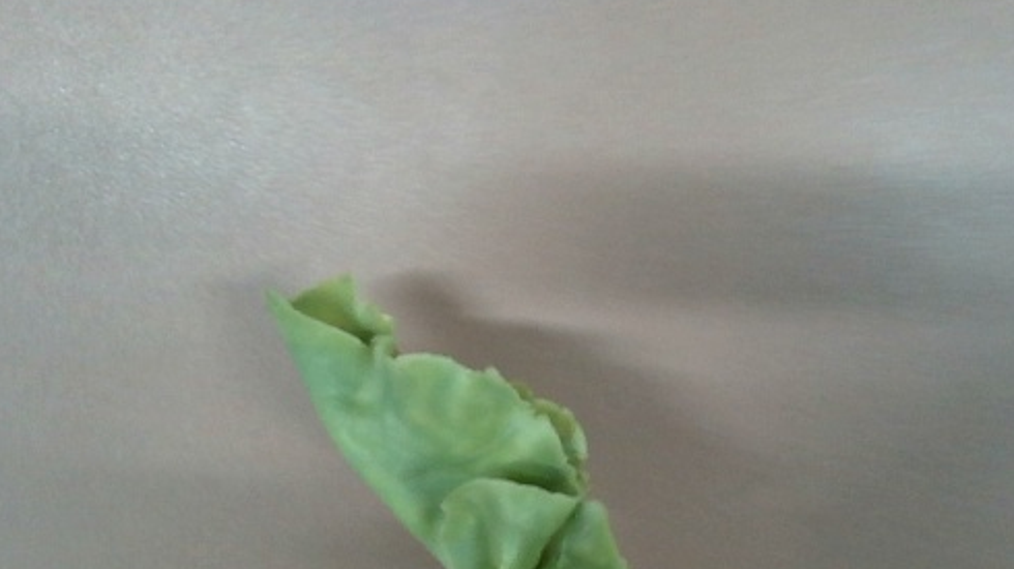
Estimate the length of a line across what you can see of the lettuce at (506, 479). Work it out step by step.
Physical size ≈ 3.6 cm
Opposite edges: (418, 537), (581, 431)
Apparent size = √((581 - 418)² + (537 - 431)²) = 194 px
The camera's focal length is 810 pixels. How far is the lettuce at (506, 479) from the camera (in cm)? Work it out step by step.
Depth = focal length · physical size / apparent size = 810 · 3.6 / 194 = 15.0 cm
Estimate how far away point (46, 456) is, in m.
0.202
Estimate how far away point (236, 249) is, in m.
0.190
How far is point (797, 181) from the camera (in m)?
0.188
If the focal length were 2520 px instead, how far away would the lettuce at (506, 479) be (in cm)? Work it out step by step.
Depth = focal length · physical size / apparent size = 2520 · 3.6 / 194 = 46.8 cm
